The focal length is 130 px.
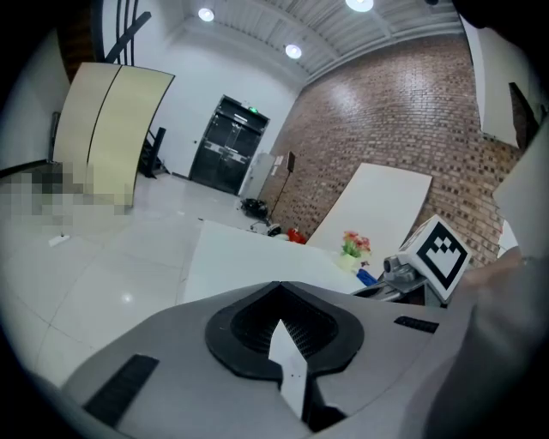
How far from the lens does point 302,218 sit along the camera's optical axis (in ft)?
7.530

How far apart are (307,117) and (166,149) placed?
4.583 metres

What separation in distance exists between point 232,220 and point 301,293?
8.801 ft

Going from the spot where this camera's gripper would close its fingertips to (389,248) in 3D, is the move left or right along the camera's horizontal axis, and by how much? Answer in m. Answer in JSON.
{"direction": "right", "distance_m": 0.939}

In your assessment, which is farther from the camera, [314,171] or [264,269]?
[314,171]

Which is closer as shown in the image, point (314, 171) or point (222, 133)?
point (314, 171)

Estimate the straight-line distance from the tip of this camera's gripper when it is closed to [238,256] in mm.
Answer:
267

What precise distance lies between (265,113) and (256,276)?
564.6cm

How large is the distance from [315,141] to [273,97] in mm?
3453

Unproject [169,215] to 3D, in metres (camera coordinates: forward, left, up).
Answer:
(1.636, 1.641, 0.040)

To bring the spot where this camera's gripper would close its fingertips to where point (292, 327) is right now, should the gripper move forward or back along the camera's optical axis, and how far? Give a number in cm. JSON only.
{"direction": "back", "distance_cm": 2.1}

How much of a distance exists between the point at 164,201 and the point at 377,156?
3.455m

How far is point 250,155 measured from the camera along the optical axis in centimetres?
465.0

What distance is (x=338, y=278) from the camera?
46.2cm

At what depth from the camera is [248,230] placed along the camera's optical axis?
2478 millimetres

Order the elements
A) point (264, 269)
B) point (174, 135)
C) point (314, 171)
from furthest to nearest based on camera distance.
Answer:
point (174, 135) > point (314, 171) > point (264, 269)

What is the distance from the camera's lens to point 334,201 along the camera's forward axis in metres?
1.813

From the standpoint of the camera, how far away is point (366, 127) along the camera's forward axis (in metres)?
1.526

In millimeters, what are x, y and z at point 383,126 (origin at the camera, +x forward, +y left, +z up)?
(1279, -1486, 1290)

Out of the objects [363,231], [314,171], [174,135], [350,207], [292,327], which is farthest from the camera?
[174,135]

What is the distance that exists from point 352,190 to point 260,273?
1540mm

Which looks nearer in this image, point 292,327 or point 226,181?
point 292,327

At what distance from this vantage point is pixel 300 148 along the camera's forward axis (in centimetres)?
295.3

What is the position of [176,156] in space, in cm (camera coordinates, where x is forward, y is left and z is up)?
(350.8, 344.6, 210.9)

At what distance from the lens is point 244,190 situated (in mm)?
4563

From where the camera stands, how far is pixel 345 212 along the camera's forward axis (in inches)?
54.87

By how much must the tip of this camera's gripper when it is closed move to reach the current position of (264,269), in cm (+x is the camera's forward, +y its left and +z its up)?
(23.2, 4.4, -8.8)
